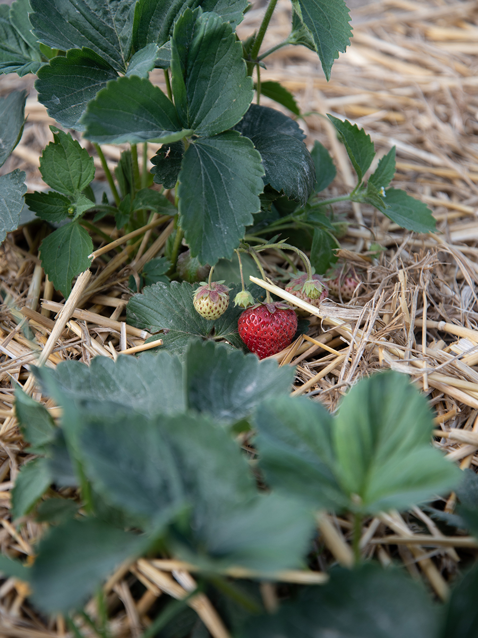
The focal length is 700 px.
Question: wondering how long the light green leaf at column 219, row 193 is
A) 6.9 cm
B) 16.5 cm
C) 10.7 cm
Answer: A) 6.9 cm

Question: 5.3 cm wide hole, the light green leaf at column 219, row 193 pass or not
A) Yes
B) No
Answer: A) Yes

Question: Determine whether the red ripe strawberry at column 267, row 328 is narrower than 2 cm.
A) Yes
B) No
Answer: B) No

